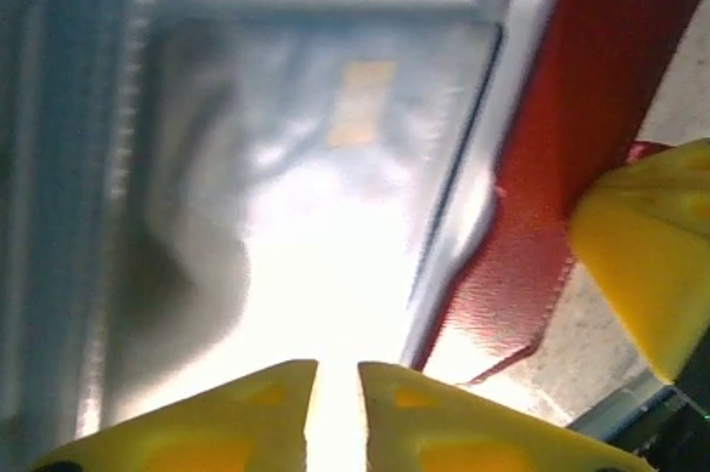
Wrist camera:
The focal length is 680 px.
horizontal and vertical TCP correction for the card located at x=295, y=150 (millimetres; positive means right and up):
-6, 30
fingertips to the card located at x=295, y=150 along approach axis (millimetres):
15
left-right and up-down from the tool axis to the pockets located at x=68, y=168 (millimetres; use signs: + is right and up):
-29, 38
